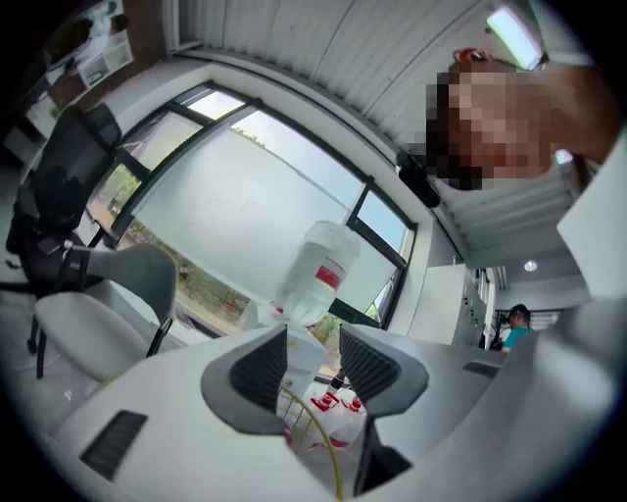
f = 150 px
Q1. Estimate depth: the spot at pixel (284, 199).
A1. It's 1247 millimeters away.

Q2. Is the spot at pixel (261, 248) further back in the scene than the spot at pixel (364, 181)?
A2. No

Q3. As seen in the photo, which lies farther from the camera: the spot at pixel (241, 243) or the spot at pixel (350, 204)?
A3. The more distant is the spot at pixel (350, 204).

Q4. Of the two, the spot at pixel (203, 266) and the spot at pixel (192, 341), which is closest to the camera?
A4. The spot at pixel (192, 341) is nearer.

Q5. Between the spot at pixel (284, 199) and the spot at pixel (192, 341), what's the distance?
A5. That's roughly 1236 millimeters.

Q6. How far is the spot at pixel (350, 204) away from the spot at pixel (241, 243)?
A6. 1114 millimeters or so.

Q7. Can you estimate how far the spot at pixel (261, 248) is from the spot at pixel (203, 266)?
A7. Estimated: 459 millimeters.

